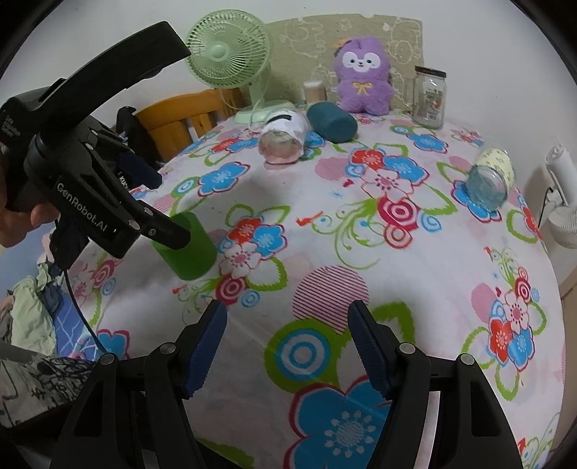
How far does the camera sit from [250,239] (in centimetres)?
22.4

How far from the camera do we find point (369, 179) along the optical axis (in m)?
0.259

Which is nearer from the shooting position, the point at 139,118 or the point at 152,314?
the point at 152,314

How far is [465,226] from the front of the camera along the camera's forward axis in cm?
18.3

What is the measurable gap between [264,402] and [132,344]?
13.8cm

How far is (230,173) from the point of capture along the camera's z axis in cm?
32.8

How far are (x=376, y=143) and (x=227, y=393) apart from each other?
0.393 metres

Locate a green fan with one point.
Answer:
(230, 58)

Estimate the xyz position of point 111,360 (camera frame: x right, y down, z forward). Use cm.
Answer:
(-7.1, 4.6, 6.0)

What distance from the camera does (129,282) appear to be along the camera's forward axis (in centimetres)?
21.4

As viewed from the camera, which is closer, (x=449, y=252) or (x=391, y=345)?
(x=391, y=345)

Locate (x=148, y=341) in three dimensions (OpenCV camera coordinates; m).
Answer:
(-0.128, 0.087, 0.162)

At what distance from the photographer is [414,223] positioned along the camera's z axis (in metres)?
0.199

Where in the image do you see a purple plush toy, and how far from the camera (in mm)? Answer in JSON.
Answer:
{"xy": [362, 83], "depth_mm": 386}

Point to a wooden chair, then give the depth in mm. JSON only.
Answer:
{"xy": [180, 119], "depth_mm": 719}

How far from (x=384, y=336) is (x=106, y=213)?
14.5 centimetres

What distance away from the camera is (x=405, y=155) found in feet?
0.952

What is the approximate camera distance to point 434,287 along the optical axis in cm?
15.2

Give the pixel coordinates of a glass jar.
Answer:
[428,97]

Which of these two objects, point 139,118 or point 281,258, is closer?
point 281,258

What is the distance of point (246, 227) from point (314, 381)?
0.552ft
